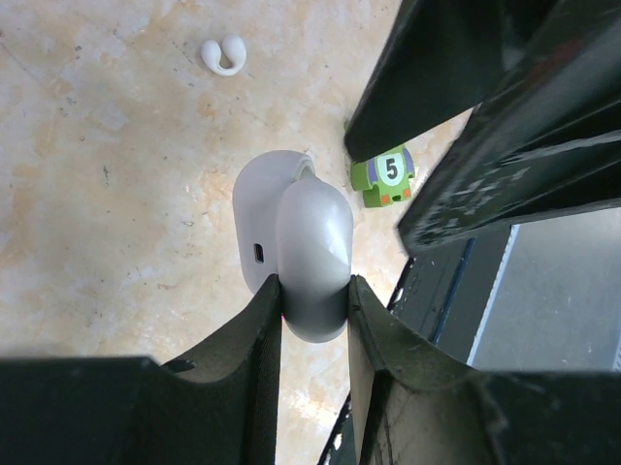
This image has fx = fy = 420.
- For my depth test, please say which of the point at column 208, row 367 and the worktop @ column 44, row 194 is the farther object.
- The worktop @ column 44, row 194
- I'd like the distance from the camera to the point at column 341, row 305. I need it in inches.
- Approximately 5.3 inches
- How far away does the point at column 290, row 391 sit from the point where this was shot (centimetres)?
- Approximately 29.5 centimetres
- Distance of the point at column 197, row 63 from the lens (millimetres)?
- Approximately 256 millimetres
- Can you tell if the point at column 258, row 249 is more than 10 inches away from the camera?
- No
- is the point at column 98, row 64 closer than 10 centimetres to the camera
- No
